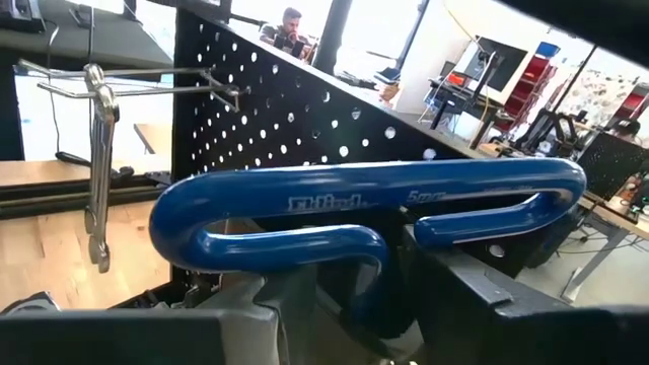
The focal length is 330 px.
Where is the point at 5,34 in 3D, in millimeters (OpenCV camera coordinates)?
(-686, -312, 689)

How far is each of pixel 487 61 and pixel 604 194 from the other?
1.404 metres

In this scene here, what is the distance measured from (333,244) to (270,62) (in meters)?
0.183

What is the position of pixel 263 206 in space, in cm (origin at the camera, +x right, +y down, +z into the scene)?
(-1.4, 0.5, 7.0)

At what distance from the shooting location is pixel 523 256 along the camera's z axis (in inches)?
5.22

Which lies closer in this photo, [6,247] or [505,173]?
[505,173]

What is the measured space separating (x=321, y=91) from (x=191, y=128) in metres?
0.185

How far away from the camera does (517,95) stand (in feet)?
14.715

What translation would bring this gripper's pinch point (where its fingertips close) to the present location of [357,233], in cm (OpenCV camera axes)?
(-0.3, -0.5, -2.1)

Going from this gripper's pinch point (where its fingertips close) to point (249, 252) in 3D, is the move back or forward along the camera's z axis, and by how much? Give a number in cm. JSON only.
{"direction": "back", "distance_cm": 3.1}

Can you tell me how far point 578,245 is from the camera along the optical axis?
3251mm

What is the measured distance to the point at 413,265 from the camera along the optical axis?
0.093 metres

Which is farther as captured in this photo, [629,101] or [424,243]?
[629,101]

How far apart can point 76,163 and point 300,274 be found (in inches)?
32.71

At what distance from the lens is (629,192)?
2.345m

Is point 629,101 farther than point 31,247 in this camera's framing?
Yes

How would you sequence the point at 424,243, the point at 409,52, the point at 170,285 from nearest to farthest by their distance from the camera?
the point at 424,243 < the point at 170,285 < the point at 409,52

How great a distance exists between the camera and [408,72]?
480.7 cm

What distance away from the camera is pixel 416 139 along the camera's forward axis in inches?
6.43

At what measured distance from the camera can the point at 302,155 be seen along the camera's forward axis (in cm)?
22.8

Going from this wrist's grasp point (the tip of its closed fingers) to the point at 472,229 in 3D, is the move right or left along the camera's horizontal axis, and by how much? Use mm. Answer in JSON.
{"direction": "right", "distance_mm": 29}

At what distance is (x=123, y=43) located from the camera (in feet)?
2.967

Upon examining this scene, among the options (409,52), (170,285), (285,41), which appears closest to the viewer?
(170,285)

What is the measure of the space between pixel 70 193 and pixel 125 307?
38.0cm

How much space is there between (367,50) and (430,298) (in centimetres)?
482.7

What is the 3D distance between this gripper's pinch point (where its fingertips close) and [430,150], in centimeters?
7.1

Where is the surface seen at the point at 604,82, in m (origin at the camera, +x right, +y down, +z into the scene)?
(3.050, -1.121, 3.622)
